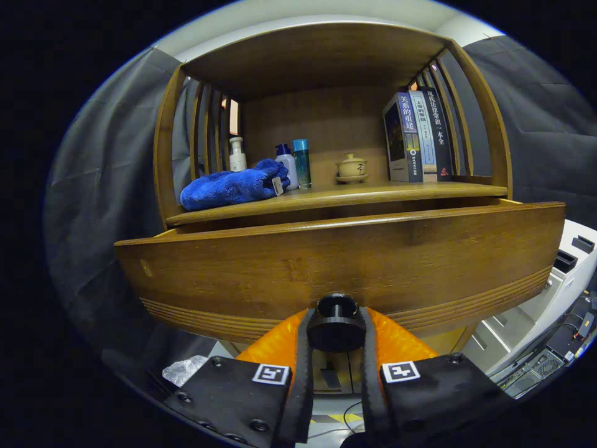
Q1. What's the straight distance from the shelf at x=332, y=196 over to point x=472, y=167 in centimetres?
A1. 29.8 cm

Q2. Estimate how far from the lens point x=247, y=175 is. I need it in centimetres.
A2. 30.0 cm

Q3. Guess how far the shelf at x=332, y=196 is from the lens. I need it in centimetres.
A3. 24.6 cm

Q4. Checking: how far is point x=240, y=125 from my camera right now in centimetres?
A4. 57.5 cm

Q5. How far does point x=285, y=180 lie from the point of view of this shot in centimetres?
A5. 44.6 cm

